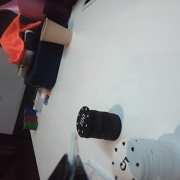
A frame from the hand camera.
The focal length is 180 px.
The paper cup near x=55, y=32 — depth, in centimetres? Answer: 56.6
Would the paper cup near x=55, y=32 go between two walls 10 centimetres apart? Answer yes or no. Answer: Yes.
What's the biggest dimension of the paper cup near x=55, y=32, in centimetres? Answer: 9.7
